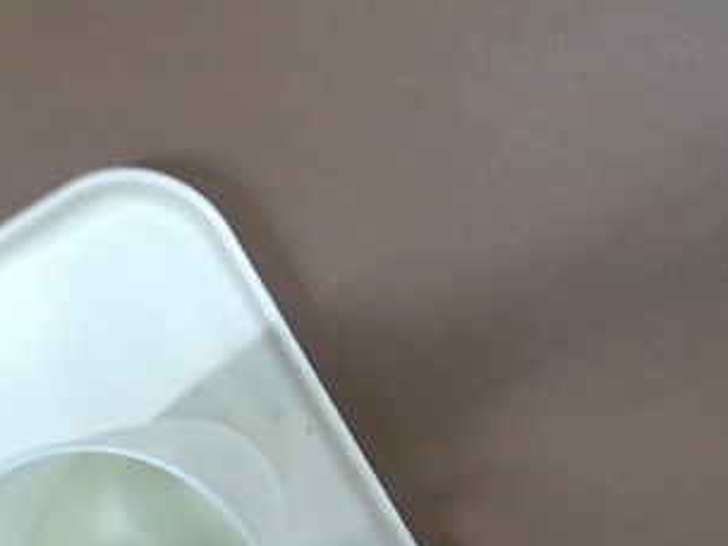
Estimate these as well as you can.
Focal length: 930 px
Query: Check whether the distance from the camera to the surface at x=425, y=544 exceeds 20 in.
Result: No.
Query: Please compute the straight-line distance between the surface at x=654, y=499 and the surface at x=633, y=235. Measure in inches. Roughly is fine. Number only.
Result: 3
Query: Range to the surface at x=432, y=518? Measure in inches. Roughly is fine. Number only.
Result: 11
